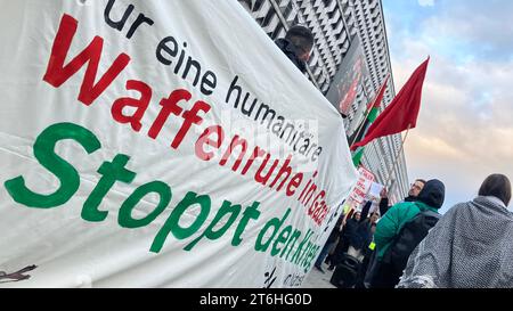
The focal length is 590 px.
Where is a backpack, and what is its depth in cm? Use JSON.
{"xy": [409, 239], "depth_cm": 443.6}
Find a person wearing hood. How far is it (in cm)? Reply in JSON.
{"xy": [396, 227], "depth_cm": 462.8}
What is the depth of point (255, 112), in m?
3.19
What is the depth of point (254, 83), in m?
3.16
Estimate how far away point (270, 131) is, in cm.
330.1
